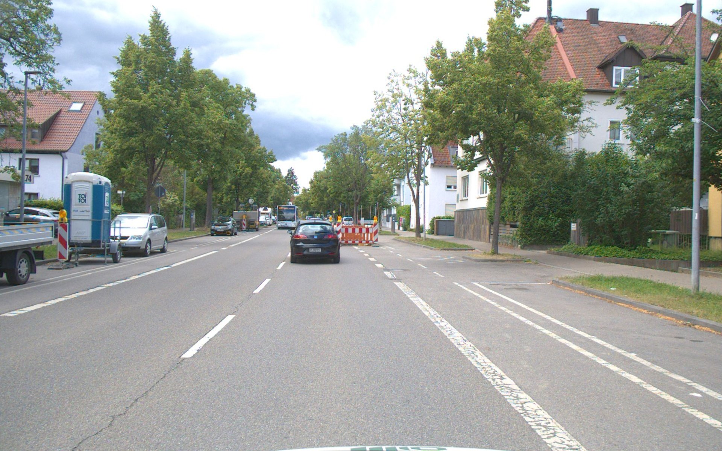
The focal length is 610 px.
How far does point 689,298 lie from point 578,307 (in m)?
2.06

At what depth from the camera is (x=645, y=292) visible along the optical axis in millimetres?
12094

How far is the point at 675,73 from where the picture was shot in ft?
55.9

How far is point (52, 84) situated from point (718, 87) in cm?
2167

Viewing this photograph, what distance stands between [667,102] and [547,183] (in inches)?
573

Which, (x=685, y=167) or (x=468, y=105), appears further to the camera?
(x=468, y=105)

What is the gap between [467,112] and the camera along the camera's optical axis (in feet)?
71.5

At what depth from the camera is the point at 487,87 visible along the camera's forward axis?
22.4 m

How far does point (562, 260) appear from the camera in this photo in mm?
22574

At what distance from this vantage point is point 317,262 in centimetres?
2151

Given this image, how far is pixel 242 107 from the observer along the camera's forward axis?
195 feet

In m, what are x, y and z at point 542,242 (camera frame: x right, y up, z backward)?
(8.92, -0.99, -30.80)

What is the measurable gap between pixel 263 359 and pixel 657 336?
17.5 feet

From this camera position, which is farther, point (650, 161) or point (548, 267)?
point (548, 267)

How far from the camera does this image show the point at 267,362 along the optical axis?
6698mm

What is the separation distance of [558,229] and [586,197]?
800 cm

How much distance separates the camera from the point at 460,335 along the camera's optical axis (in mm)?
8288

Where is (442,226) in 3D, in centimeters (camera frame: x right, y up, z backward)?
(672, -41, -5406)

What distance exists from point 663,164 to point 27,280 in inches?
626

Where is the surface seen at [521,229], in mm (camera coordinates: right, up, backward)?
(7842, -355, -30894)

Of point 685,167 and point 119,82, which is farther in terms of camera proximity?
point 119,82

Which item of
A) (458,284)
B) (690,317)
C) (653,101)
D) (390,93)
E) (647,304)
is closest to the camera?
(690,317)

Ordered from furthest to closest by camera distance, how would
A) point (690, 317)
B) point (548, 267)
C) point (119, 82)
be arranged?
point (119, 82), point (548, 267), point (690, 317)
